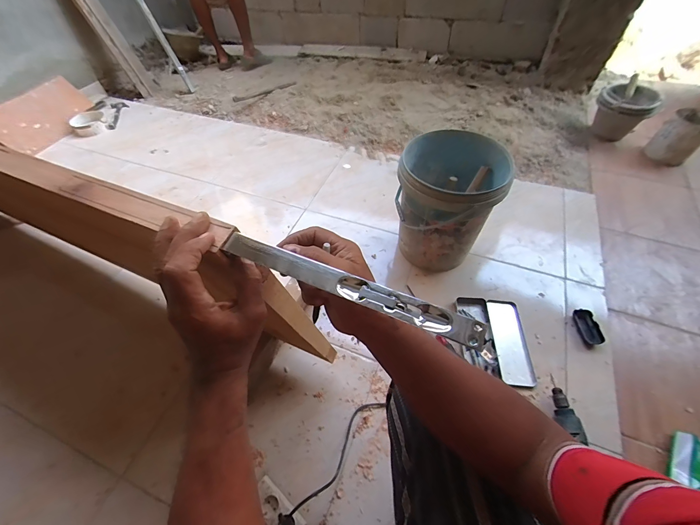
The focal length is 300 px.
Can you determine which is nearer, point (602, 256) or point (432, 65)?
point (602, 256)

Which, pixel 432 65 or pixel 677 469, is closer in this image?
pixel 677 469

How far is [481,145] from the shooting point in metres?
0.895

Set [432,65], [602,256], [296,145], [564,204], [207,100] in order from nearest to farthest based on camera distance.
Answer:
[602,256] < [564,204] < [296,145] < [207,100] < [432,65]

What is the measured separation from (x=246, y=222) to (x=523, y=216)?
1.154m

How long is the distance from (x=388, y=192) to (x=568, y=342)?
0.834 metres

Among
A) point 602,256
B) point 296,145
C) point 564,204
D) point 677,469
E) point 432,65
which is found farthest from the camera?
point 432,65

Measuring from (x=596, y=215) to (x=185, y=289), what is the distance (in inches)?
59.58

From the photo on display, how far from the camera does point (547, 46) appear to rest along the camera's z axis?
74.88 inches

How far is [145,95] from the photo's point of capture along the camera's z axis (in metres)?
1.951

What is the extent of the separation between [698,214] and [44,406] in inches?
95.86

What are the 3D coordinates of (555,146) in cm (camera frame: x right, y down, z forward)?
(104.4, -58.9, 153.3)

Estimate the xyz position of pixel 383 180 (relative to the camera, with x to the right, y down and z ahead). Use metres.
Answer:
(0.151, -0.364, 1.345)

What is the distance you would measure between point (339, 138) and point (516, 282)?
1.113 m

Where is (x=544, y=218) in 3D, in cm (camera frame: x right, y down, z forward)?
(80.9, -18.1, 125.3)

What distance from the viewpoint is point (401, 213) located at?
0.962 metres

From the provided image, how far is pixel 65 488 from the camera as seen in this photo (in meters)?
0.720

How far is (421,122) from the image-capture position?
166.1cm

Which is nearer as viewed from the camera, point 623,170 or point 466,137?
point 466,137

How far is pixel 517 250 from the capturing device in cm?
111.8

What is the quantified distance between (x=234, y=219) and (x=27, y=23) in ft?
5.404

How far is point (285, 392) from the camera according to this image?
0.834 meters

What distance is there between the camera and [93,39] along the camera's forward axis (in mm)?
1789
